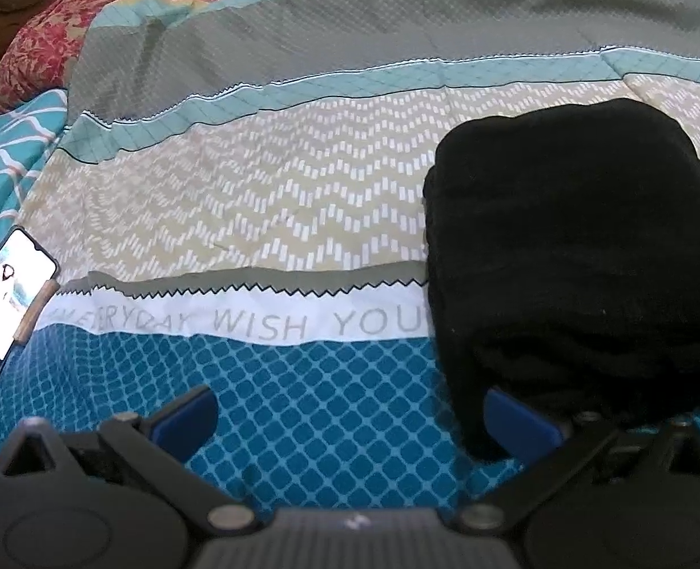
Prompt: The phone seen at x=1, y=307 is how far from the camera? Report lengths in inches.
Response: ~13.0 in

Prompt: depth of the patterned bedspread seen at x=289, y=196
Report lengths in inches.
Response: ~13.7 in

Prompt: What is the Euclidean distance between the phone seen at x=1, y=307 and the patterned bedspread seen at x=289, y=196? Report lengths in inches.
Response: ~12.9 in

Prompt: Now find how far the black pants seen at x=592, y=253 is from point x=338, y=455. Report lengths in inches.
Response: ~6.2 in

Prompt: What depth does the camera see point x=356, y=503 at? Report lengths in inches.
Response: ~7.4 in

